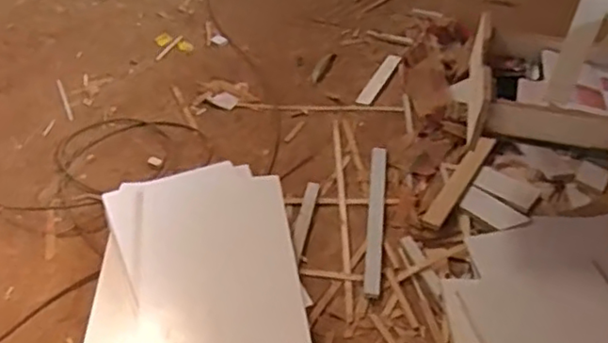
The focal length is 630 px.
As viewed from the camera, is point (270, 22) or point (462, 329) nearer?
point (462, 329)

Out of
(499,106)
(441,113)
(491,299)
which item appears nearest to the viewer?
(499,106)

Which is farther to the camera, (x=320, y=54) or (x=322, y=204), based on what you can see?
(x=320, y=54)

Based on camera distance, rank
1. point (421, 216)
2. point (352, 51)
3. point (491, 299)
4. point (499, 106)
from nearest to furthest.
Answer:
point (499, 106) → point (491, 299) → point (421, 216) → point (352, 51)

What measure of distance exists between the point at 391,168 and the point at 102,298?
34.07 inches

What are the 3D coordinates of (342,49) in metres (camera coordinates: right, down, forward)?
(0.139, -0.444, 2.312)

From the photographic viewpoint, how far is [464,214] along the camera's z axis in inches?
66.86

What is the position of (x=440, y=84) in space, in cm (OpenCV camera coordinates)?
(43.8, -28.1, 204.4)

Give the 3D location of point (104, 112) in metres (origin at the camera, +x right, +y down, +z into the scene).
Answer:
(-0.650, -0.191, 2.062)

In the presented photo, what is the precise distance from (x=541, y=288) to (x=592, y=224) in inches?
7.37

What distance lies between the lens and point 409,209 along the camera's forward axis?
1.719 meters

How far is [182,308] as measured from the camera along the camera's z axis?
135.7cm

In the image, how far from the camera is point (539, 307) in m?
1.419

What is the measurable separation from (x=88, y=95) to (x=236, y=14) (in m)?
0.679

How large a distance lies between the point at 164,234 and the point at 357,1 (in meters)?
1.431

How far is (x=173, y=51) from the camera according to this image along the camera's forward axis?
7.546 ft

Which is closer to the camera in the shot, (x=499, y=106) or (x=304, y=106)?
(x=499, y=106)

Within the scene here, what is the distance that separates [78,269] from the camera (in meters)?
1.602

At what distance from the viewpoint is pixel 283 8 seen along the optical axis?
2.490m

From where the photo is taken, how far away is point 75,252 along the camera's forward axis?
1.642m

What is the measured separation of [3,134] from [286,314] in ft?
3.681

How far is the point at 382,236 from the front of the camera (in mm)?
1670

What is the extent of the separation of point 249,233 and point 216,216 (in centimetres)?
9.6
